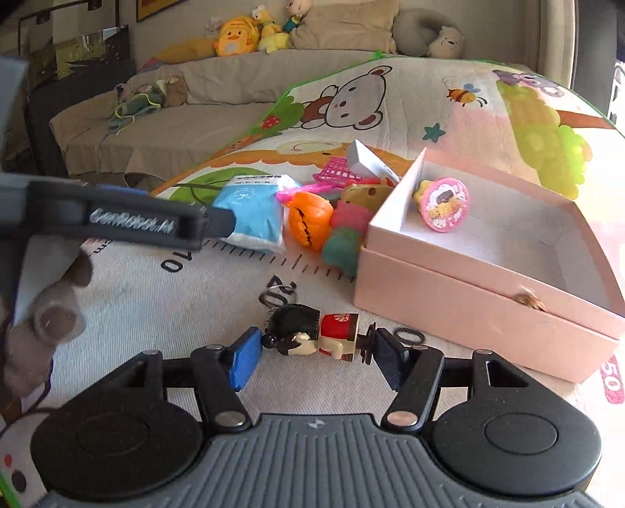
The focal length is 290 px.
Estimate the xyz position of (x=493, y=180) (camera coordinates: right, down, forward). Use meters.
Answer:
(0.198, -0.092, 0.272)

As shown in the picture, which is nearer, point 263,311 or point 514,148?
point 263,311

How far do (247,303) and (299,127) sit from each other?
61.4 centimetres

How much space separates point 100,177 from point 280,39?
3.718 ft

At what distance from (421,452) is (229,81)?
5.337 ft

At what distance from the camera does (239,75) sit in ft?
3.995

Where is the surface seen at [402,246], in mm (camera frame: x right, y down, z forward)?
(49, -10, 161)

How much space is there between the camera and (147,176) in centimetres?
98.5

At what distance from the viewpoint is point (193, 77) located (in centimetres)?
131.3

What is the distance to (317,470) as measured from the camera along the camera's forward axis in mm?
42

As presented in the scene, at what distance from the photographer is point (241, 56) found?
1161mm

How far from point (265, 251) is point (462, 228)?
207mm

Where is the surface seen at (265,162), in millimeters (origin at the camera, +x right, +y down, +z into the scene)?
(-75, -149, 411)

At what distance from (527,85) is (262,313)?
2.041 feet

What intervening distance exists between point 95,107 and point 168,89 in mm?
694

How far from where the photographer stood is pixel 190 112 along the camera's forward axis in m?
1.179

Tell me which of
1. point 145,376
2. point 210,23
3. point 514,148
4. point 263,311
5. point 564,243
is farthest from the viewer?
point 210,23

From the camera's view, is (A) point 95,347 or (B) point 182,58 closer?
(A) point 95,347

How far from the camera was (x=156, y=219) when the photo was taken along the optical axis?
10.3 cm

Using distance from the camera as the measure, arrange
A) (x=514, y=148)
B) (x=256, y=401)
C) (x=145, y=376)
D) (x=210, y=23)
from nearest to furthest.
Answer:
1. (x=145, y=376)
2. (x=256, y=401)
3. (x=514, y=148)
4. (x=210, y=23)

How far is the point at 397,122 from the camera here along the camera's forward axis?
1.748ft

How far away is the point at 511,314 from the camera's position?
0.474 ft

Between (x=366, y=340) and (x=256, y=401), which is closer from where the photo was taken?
(x=366, y=340)
